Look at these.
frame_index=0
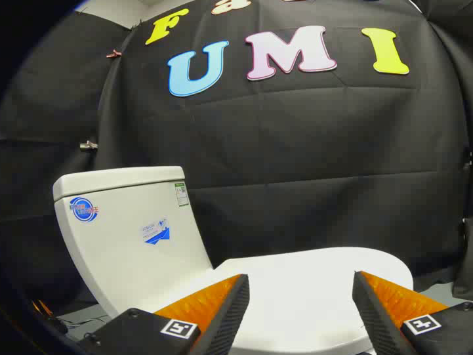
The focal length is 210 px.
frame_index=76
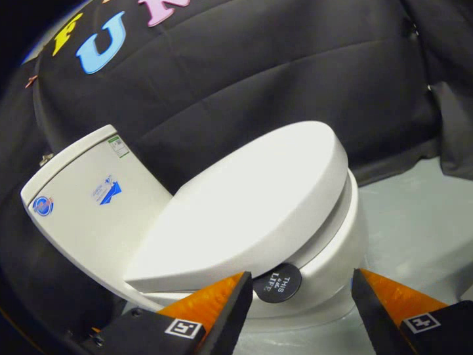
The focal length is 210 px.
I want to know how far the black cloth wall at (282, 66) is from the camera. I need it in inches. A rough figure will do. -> 24 inches
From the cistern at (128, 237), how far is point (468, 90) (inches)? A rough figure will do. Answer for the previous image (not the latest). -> 49 inches
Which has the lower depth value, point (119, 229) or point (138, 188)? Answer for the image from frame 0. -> point (119, 229)
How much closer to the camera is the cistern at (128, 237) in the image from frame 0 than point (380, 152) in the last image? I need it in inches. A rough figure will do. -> 13 inches
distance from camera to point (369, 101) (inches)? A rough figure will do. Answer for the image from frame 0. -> 25 inches
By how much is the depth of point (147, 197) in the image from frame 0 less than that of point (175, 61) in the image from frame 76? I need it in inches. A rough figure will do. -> 8 inches
